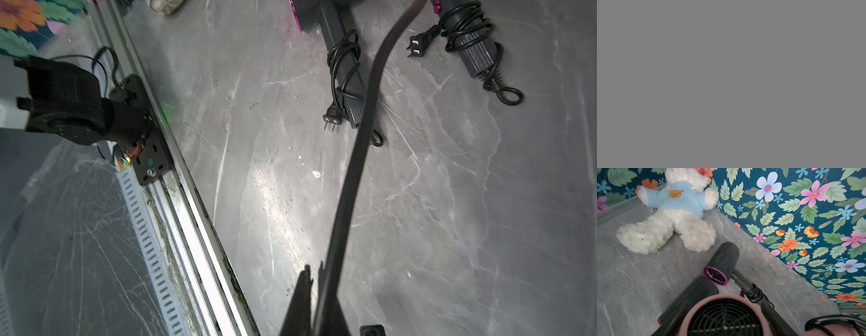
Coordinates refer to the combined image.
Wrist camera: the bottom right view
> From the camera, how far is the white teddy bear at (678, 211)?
About 23.8 centimetres.
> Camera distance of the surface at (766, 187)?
About 34.2 centimetres.
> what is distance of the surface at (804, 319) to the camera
About 41.5 centimetres.
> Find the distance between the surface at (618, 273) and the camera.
About 19.9 centimetres.
